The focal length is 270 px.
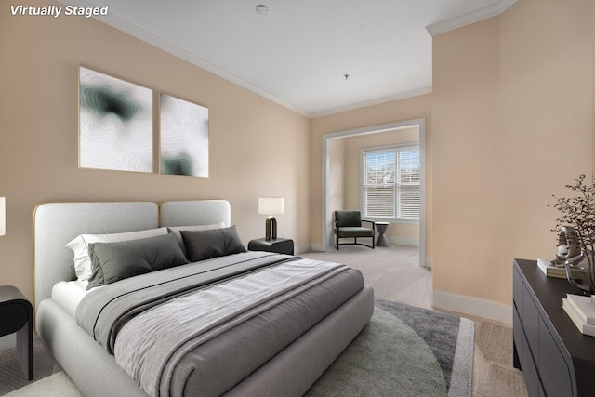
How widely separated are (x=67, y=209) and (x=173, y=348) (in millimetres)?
1977

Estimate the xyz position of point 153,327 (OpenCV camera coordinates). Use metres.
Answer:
(-0.72, 0.65, 1.35)

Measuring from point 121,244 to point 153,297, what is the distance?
33.3 inches

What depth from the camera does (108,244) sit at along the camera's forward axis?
219 cm

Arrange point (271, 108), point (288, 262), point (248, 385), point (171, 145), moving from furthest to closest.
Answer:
1. point (271, 108)
2. point (171, 145)
3. point (288, 262)
4. point (248, 385)

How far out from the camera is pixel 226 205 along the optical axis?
3838 mm

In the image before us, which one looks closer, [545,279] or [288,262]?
[545,279]

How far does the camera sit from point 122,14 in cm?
270

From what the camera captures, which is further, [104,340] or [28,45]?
[28,45]

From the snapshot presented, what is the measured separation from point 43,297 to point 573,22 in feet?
15.7

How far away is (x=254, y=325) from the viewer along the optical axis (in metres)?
1.40

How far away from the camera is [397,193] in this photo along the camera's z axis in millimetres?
6949

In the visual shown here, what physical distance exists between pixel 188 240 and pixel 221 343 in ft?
5.81

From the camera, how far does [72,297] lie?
197cm

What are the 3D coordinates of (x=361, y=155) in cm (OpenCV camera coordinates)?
(176, -118, 739)

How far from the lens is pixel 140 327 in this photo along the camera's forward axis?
1371 mm

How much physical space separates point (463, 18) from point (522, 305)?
283 centimetres

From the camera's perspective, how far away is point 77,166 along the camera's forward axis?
2.53 meters

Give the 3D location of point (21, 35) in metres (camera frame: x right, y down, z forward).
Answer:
(-2.30, -1.36, 2.24)

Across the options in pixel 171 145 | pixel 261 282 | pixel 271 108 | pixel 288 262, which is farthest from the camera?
pixel 271 108

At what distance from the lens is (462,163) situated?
2.88m

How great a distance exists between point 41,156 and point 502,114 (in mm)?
4264
